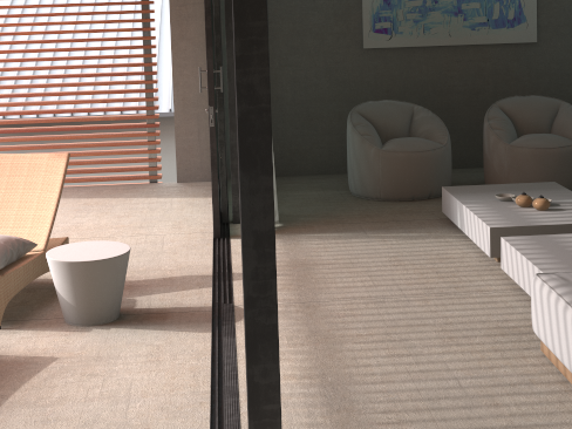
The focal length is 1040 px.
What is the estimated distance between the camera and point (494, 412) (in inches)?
177

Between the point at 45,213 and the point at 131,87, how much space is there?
6.99m

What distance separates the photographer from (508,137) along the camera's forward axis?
8966mm

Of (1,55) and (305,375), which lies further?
(1,55)

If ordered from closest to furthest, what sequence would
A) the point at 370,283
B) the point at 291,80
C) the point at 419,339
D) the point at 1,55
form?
the point at 419,339
the point at 370,283
the point at 291,80
the point at 1,55

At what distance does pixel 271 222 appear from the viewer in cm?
374

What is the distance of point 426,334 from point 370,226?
8.27 feet

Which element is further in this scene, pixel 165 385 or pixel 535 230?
pixel 535 230

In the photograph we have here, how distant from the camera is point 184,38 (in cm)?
987

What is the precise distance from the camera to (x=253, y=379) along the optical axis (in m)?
3.85

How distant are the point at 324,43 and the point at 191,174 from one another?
181 centimetres

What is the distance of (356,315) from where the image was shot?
19.2 feet

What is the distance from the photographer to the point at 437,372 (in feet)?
16.3

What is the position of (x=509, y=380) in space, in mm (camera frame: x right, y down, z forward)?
(1021, 751, 4849)

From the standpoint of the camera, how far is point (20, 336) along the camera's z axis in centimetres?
574

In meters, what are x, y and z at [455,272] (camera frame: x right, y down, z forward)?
(1.07, 0.36, 6.64)

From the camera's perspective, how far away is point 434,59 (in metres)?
10.1

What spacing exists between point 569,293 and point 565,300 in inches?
3.2

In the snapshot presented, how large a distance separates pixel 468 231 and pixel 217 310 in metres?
2.17

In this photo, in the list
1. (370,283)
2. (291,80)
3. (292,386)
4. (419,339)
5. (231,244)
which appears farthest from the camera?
(291,80)

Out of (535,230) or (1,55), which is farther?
(1,55)

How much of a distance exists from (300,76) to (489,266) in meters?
3.86

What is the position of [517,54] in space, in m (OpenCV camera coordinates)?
(2.29, -1.58, 10.12)
